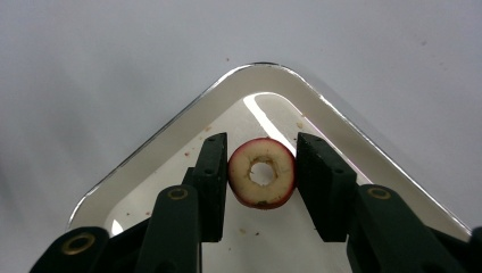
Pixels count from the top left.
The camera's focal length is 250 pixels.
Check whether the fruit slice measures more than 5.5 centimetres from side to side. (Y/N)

N

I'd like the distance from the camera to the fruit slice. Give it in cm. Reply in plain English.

Roughly 8.7 centimetres from the viewpoint.

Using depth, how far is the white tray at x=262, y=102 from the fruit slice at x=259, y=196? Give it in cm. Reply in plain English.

It's about 6.6 centimetres.

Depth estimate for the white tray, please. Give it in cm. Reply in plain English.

Close to 13.9 centimetres.

